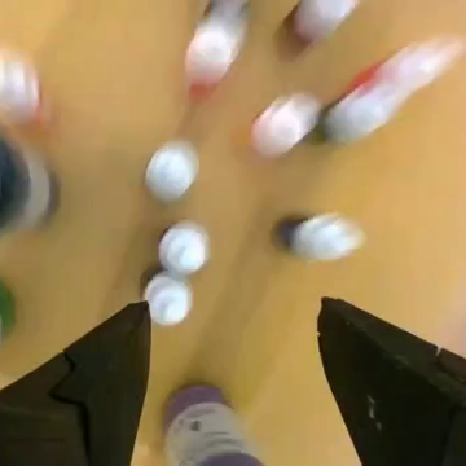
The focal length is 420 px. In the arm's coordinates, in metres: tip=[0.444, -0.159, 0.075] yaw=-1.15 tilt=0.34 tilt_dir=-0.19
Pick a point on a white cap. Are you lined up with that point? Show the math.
White cap: pixel (172, 163)
Spot straight below the gripper: (188, 274)
Gap right in the picture ≈ -0.009 m
Gap up in the picture ≈ 0.043 m
Picture right, in the arm's axes = (cos(yaw), sin(yaw)) = (cos(-1.15), sin(-1.15)) = (0.408, -0.913)
Picture up, in the arm's axes = (-sin(yaw), cos(yaw)) = (0.913, 0.408)
Move = gap right * picture right + gap up * picture up = -0.009 * (0.408, -0.913) + 0.043 * (0.913, 0.408) = (0.036, 0.026) m
Target = tip + move = (0.444, -0.159) + (0.036, 0.026) = (0.480, -0.133) m
Distance to move = sqrt(0.036^2 + 0.026^2) = 0.044 m
Lined up (within 0.02 m)? 0.044 >= 0.02, so no
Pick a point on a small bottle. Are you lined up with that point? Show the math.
Small bottle: pixel (207, 442)
Spot straight below the gripper: (188, 274)
Gap right in the picture ≈ 0.003 m
Gap up in the picture ≈ -0.057 m
Picture right, in the arm's axes = (cos(yaw), sin(yaw)) = (cos(-1.15), sin(-1.15)) = (0.408, -0.913)
Picture up, in the arm's axes = (-sin(yaw), cos(yaw)) = (0.913, 0.408)
Move = gap right * picture right + gap up * picture up = 0.003 * (0.408, -0.913) + (-0.057) * (0.913, 0.408) = (-0.051, -0.026) m
Target = tip + move = (0.444, -0.159) + (-0.051, -0.026) = (0.393, -0.185) m
Distance to move = sqrt((-0.051)^2 + (-0.026)^2) = 0.057 m
Lined up (within 0.02 m)? 0.057 >= 0.02, so no
